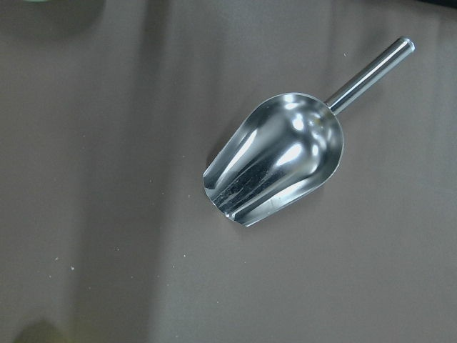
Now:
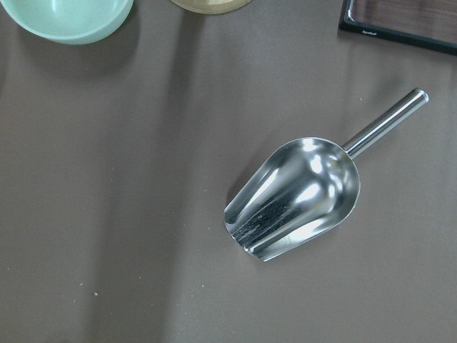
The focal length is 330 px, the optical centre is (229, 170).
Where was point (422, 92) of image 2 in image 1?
[407, 40]
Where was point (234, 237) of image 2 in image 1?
[215, 203]
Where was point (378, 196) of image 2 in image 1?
[364, 157]
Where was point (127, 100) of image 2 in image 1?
[96, 62]
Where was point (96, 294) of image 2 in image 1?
[72, 268]
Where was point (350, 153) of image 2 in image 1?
[333, 109]
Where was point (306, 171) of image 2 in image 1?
[288, 130]
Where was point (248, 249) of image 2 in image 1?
[230, 215]
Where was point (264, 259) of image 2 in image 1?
[246, 225]
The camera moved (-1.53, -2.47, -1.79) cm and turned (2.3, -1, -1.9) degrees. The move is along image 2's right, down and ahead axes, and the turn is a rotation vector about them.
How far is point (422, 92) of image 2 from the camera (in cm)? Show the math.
Same point in image 1: (407, 40)
Lens distortion: small
With the camera's turn undone = (407, 40) rotated by (-2.3, 1, 1.9) degrees = (416, 60)
Disparity in y = 60 - 92 = -32 px
Pixels from centre = 60 - 170 = -110 px
Depth = (focal length * move down - pixels from centre * move ahead) / disparity = (330 * (-2.47) - (-110) * (-1.79)) / (-32) = (-815.1 - 196.9) / (-32) = -1012 / (-32) = 31.6 cm
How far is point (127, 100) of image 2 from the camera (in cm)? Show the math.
Same point in image 1: (96, 62)
Lens distortion: small
With the camera's turn undone = (96, 62) rotated by (-2.3, 1, 1.9) degrees = (108, 73)
Disparity in y = 73 - 100 = -27 px
Pixels from centre = 73 - 170 = -97 px
Depth = (focal length * move down - pixels from centre * move ahead) / disparity = (330 * (-2.47) - (-97) * (-1.79)) / (-27) = (-815.1 - 173.63) / (-27) = -988.73 / (-27) = 36.6 cm
